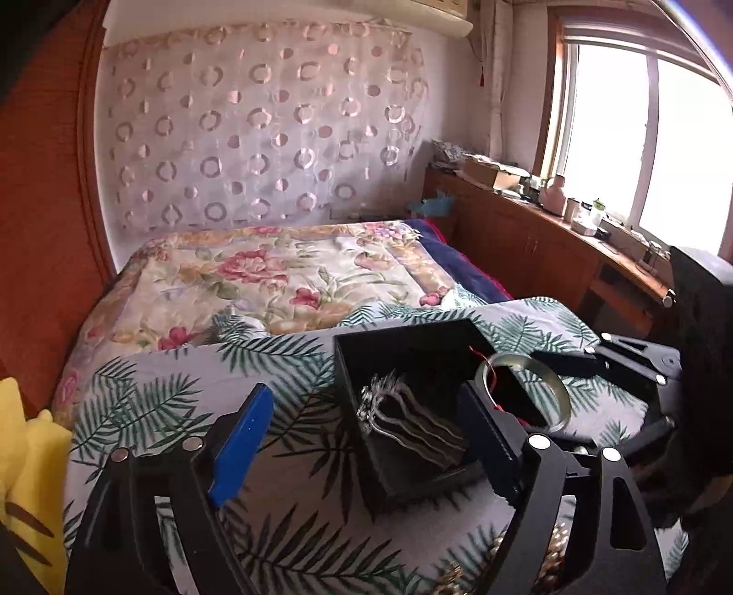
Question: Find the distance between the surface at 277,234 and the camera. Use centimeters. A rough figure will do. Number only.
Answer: 120

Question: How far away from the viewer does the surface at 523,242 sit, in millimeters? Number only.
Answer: 1340

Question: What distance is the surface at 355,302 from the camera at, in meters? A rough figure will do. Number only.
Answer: 0.83

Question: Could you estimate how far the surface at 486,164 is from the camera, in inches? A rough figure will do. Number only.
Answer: 58

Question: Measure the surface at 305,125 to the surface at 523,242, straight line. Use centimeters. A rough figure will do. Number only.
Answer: 154

